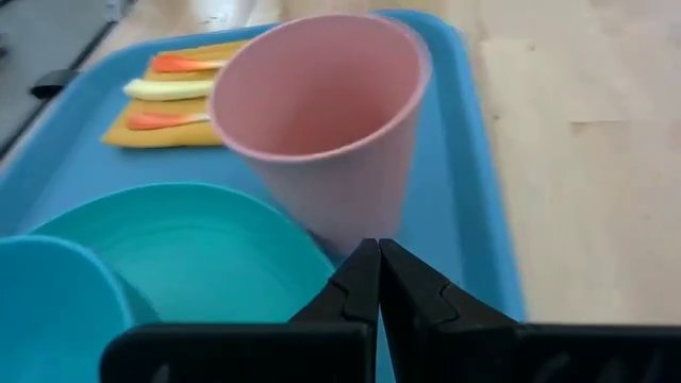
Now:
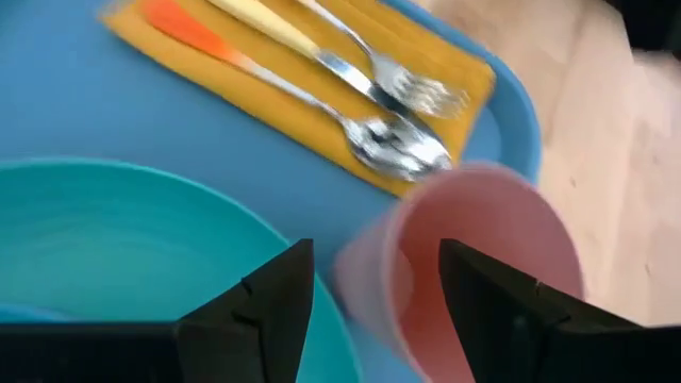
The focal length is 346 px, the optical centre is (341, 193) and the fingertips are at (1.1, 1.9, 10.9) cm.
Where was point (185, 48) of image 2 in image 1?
[155, 131]
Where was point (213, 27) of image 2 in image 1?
[167, 111]
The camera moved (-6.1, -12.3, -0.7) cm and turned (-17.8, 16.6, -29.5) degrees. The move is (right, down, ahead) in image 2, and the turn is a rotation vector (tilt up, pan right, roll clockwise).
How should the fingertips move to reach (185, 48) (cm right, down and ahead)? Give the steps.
Same point in image 1: (155, 131)
Lens distortion: small
Without the rotation = (155, 131) rotated by (17.8, -16.6, 29.5) degrees = (67, -180)
Parallax in y = -180 - 48 = -228 px
Pixels from centre = -180 - 193 = -373 px
Depth = (focal length × move down - pixels from centre × move ahead) / parallax = (346 × (-12.3) - (-373) × (-0.7)) / (-228) = (-4255.8 - 261.1) / (-228) = -4516.9 / (-228) = 19.8 cm
Right of the camera = (x - centre x) × depth / focal length = (185 - 341) × 19.8 / 346 = -8.9 cm
Down from the camera = (y - centre y) × depth / focal length = (48 - 193) × 19.8 / 346 = -8.3 cm
Offset = (right, down, depth) - fingertips = (-8.9, -8.3, 19.8) - (1.1, 1.9, 10.9) = (-10.0, -10.2, 8.9) cm
Would closing now pinch that exact spot? no
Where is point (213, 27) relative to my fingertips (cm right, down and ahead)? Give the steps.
Same point in image 1: (167, 111)
Lens distortion: small
Without the rotation = (167, 111) rotated by (17.8, -16.6, 29.5) degrees = (96, -196)
Parallax in y = -196 - 27 = -223 px
Pixels from centre = -196 - 193 = -389 px
Depth = (focal length × move down - pixels from centre × move ahead) / parallax = (346 × (-12.3) - (-389) × (-0.7)) / (-223) = (-4255.8 - 272.3) / (-223) = -4528.1 / (-223) = 20.3 cm
Right of the camera ≈ -7.6 cm
Down from the camera ≈ -9.9 cm
Offset = (right, down, depth) - fingertips = (-7.6, -9.9, 20.3) - (1.1, 1.9, 10.9) = (-8.7, -11.8, 9.4) cm
Would closing now pinch that exact spot? no
